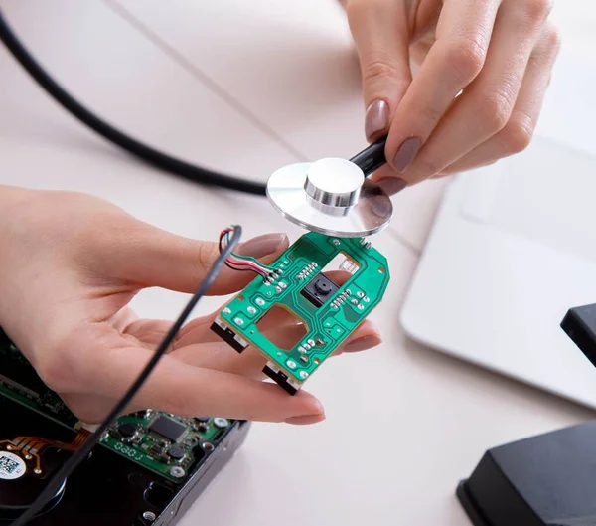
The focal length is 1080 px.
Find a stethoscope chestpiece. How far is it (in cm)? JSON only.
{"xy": [330, 198], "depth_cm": 36.9}
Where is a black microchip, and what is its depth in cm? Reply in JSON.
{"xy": [319, 289], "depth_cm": 36.8}
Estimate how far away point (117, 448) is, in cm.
40.5
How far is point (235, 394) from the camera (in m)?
0.366
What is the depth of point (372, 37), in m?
0.499
